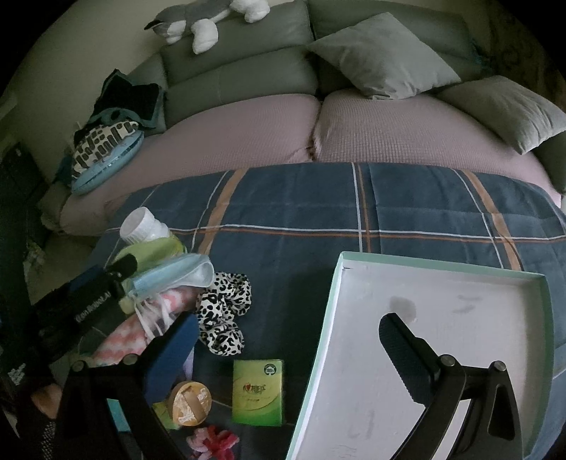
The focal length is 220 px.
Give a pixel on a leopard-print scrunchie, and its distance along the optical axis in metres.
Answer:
(224,308), 0.205 metres

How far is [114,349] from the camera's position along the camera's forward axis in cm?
14.6

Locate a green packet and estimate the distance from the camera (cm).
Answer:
(258, 391), 15.7 cm

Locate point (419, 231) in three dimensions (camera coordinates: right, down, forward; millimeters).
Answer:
(163, -22, 231)

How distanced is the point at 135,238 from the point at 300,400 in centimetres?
24.6

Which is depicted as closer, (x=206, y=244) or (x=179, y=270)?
(x=179, y=270)

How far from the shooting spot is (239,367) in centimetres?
17.4

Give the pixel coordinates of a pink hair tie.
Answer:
(212, 442)

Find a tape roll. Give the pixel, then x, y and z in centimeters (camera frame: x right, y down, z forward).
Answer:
[189,404], at (-9.0, 14.3, 14.8)

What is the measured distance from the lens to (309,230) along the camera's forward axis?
268 mm

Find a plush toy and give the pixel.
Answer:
(201,17)

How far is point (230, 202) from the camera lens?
32.8 cm

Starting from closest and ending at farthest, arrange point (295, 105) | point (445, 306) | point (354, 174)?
1. point (445, 306)
2. point (354, 174)
3. point (295, 105)

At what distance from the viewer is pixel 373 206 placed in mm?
269

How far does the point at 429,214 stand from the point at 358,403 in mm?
241

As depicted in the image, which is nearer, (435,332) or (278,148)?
(435,332)

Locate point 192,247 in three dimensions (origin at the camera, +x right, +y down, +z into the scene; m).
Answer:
(-0.137, -0.003, 0.296)

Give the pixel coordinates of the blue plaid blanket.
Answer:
[353, 219]

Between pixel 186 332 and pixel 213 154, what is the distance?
1.608 feet

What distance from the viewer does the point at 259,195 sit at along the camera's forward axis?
32.3 cm

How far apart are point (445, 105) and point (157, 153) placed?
957 mm

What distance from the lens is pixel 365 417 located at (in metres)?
0.140

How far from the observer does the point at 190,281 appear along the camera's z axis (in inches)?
7.63
